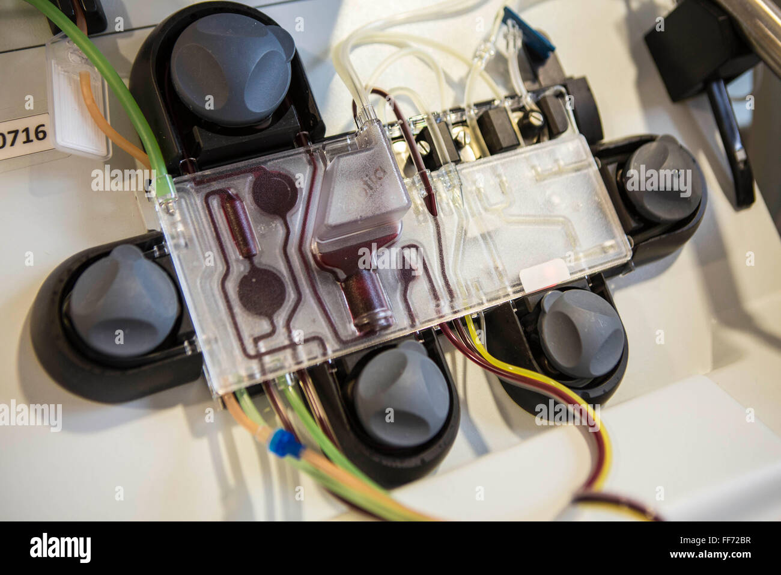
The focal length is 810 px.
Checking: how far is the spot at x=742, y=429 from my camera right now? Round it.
Somewhere near 34 centimetres.
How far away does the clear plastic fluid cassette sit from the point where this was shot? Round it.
About 35 centimetres from the camera.
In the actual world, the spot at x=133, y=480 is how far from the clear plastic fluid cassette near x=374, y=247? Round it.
Estimated: 14 centimetres.
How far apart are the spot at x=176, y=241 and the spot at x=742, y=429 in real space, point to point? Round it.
Estimated: 25 centimetres.
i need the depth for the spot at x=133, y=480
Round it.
Around 34 centimetres.
